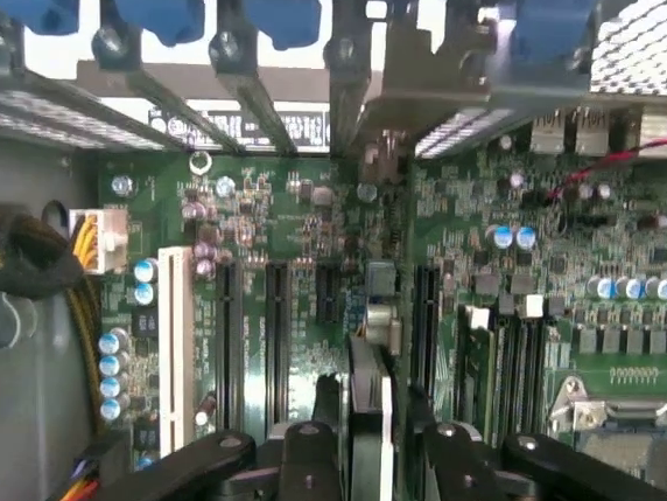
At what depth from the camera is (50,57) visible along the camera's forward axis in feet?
0.274

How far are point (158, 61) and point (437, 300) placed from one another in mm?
141

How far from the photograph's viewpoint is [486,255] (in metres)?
0.193

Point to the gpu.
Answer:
(370, 416)

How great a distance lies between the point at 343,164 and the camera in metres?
0.191

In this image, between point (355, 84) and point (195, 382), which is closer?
point (355, 84)

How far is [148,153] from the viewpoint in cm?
19.0

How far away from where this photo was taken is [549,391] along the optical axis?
0.652 ft

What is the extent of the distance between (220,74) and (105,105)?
0.045m

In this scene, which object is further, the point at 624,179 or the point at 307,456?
the point at 624,179

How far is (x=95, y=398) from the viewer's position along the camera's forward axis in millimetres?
195

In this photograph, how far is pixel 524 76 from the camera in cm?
8.2

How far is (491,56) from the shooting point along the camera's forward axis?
80 millimetres

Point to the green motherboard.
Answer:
(303, 259)

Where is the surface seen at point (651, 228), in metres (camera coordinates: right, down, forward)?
(0.133, -0.009, 0.187)

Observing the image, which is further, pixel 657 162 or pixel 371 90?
pixel 657 162

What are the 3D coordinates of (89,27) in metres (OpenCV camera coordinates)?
(-0.042, -0.038, 0.079)

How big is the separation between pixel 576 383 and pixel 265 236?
15.0 cm

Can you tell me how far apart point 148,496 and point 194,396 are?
12.2 cm
